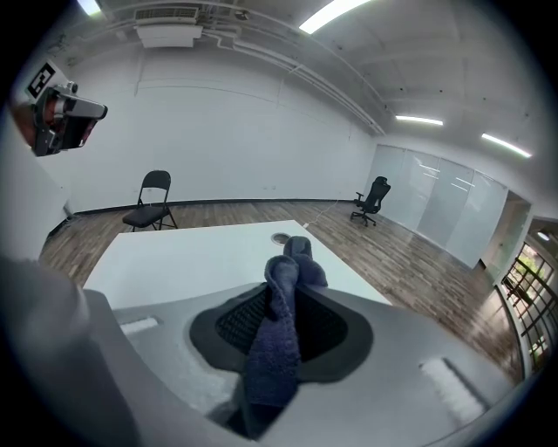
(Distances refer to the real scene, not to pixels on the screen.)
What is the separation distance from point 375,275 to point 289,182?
2434 millimetres

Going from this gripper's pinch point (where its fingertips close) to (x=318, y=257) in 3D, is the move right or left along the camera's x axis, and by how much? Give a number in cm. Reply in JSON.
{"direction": "right", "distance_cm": 9.8}

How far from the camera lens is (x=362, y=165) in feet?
12.248

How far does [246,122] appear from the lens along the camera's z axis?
197.2 centimetres

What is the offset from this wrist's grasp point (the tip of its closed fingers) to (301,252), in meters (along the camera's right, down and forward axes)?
(0.023, -0.025, 0.008)

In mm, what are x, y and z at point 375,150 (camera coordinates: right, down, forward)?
(3055, -2342, 3520)

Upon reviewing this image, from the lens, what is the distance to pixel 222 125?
5.989 feet

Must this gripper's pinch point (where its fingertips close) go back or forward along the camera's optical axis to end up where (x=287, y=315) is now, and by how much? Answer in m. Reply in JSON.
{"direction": "back", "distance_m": 0.019}

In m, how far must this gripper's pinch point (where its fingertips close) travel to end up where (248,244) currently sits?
0.232

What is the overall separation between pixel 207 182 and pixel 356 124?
406.2cm

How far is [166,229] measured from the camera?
1.416 m

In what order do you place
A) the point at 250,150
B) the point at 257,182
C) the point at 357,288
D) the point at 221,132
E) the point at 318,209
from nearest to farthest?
the point at 357,288, the point at 221,132, the point at 250,150, the point at 257,182, the point at 318,209

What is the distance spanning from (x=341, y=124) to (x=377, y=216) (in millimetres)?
2729

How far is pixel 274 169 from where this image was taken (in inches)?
104.18

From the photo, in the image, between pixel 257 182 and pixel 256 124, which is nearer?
pixel 256 124

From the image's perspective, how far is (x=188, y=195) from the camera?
2.106 meters

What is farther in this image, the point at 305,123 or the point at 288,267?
the point at 305,123

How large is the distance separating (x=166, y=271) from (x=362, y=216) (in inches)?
127.67

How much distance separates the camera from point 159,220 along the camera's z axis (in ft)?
3.096

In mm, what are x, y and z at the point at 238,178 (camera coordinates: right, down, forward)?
(-860, -830, 2411)

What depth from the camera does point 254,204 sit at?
8.810 ft

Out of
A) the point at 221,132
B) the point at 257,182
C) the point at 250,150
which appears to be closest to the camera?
the point at 221,132

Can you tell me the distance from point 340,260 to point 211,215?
2113mm

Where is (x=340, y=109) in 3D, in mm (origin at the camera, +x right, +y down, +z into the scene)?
(1438, -2795, 2547)

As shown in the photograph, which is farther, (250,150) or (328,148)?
(328,148)

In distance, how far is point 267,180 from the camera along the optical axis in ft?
8.831

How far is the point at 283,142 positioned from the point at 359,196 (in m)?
1.980
